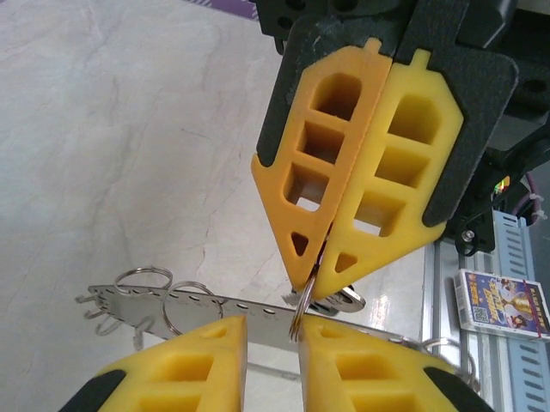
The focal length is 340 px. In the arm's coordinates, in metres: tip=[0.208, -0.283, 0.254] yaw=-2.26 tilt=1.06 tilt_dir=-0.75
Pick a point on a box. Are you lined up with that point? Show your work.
Box: pixel (503, 306)
Going straight down, the gripper lands at: (240, 402)
Offset right in the image ~ 0.260 m
Offset up in the image ~ 0.084 m
Image right, in the arm's axes = (cos(yaw), sin(yaw)) = (cos(-2.26), sin(-2.26)) = (-0.636, -0.772)
Image up, in the arm's axes = (-sin(yaw), cos(yaw)) = (0.772, -0.636)
Move = offset right * image right + offset up * image up = 0.260 * (-0.636, -0.772) + 0.084 * (0.772, -0.636) = (-0.101, -0.254) m
Target = tip + move = (0.208, -0.283) + (-0.101, -0.254) = (0.107, -0.537) m
Length of the move = sqrt((-0.101)**2 + (-0.254)**2) = 0.273 m
Lined up (within 0.02 m)? 0.273 >= 0.02, so no
